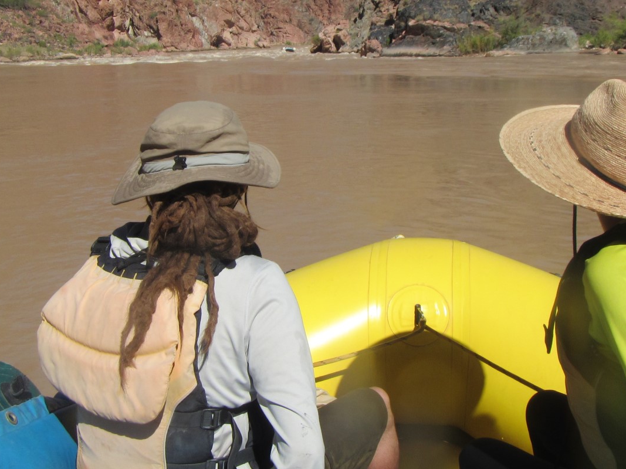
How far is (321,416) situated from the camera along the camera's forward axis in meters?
1.54

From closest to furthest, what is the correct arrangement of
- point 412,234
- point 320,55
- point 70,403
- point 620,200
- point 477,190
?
point 620,200
point 70,403
point 412,234
point 477,190
point 320,55

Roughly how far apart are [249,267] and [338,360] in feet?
3.10

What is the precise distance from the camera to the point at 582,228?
15.1 feet

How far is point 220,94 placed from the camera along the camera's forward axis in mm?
12547

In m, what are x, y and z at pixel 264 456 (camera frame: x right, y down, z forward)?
(-0.09, 0.42, 1.31)

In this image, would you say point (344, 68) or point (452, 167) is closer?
point (452, 167)

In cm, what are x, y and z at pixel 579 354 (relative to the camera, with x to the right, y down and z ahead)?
(50, 23, 127)

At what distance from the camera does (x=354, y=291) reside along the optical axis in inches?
86.7

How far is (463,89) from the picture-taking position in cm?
1172

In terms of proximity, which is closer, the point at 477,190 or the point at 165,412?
the point at 165,412

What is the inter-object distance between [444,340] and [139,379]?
1.16 m

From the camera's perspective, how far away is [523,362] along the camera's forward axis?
203 cm

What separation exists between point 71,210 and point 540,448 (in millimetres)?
4492

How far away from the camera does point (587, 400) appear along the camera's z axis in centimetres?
126

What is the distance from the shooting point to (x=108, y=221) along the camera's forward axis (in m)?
5.07

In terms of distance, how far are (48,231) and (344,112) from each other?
543 cm

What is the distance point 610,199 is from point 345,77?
47.7ft

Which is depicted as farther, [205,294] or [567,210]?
[567,210]

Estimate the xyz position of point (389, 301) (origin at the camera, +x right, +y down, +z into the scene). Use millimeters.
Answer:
(238, 209, 2148)

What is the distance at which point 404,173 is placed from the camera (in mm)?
6043

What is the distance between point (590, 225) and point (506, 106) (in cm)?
511

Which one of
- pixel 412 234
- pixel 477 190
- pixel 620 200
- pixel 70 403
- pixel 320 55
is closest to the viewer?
pixel 620 200
